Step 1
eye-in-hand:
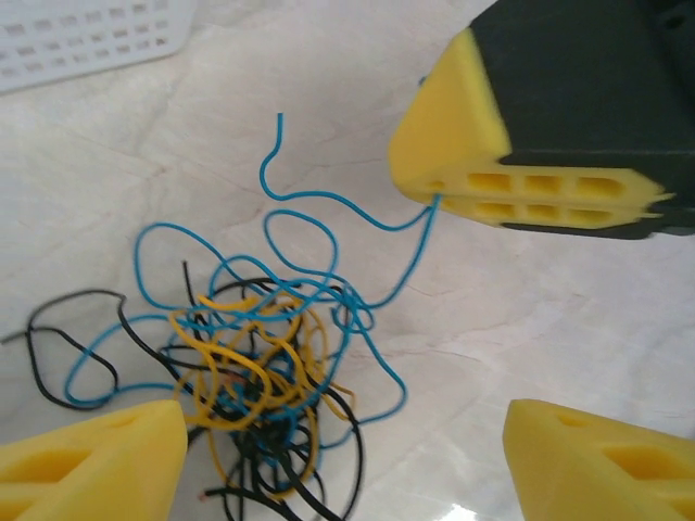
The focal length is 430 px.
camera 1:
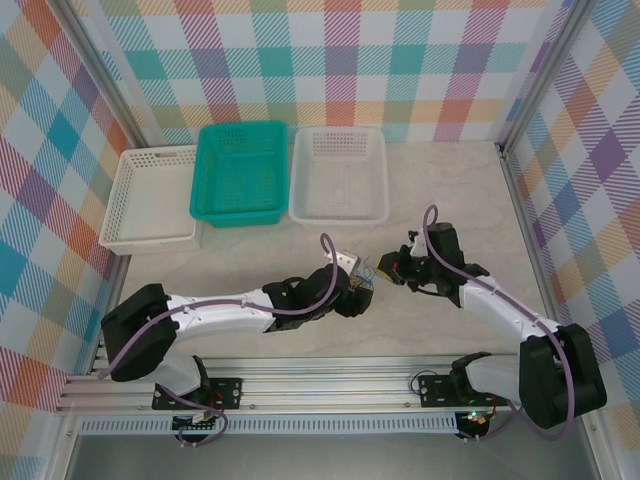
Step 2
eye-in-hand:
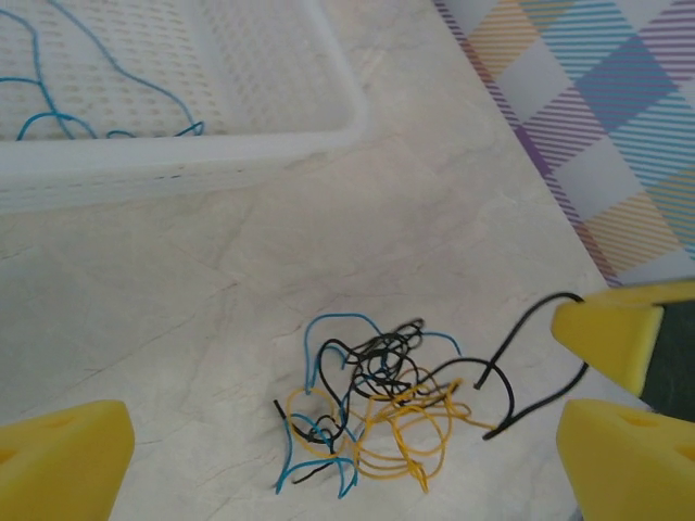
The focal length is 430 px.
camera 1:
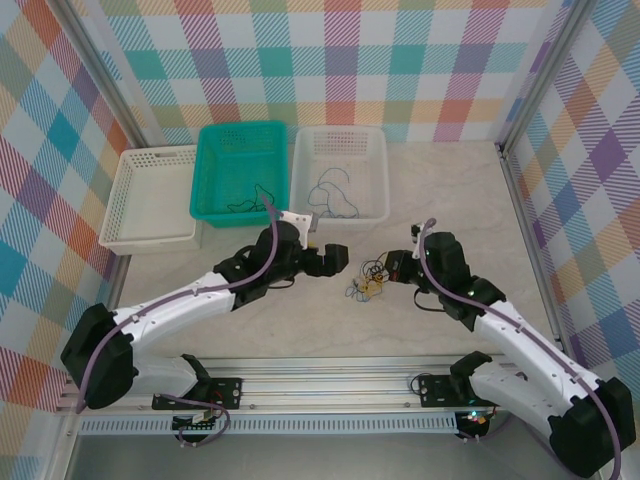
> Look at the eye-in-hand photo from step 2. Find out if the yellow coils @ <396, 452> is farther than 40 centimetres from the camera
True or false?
False.
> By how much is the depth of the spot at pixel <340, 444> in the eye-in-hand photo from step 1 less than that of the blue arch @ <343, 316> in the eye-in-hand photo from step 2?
13.3 centimetres.
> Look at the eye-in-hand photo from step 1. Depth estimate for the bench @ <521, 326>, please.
24.1 centimetres.
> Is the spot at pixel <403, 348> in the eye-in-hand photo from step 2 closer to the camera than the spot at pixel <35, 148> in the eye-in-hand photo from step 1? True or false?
False.
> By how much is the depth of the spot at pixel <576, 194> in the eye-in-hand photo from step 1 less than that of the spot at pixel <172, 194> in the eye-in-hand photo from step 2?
19.1 centimetres.
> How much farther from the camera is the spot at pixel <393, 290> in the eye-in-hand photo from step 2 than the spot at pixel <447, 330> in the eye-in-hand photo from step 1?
13.3 centimetres.
